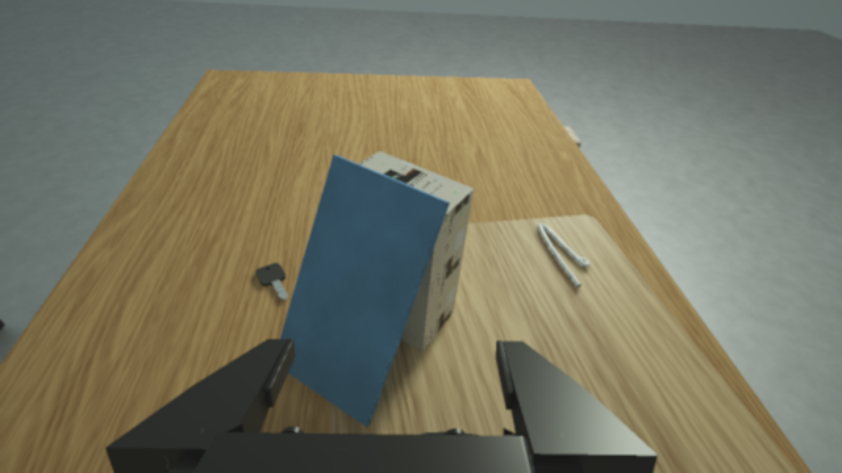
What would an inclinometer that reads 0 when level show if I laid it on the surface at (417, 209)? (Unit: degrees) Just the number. 61
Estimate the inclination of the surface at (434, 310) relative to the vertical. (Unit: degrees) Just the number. 0
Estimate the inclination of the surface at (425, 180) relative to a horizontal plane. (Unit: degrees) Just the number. 0
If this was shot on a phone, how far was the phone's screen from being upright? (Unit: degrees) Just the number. 39
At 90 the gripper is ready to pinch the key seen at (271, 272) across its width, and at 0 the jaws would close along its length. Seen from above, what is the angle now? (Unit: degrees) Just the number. 55
